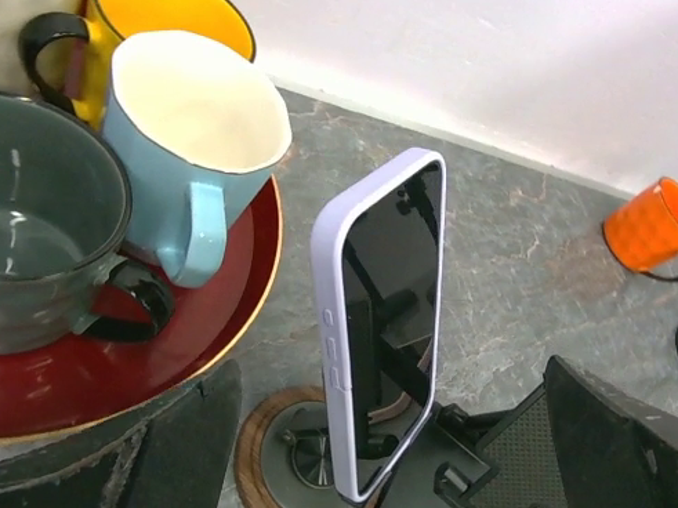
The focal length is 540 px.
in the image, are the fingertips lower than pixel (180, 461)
No.
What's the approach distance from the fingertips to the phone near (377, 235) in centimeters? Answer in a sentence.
Moving straight along its axis, the tool tip reaches the level of the phone near (377, 235) after 5.3 cm.
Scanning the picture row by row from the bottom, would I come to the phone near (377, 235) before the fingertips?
No.
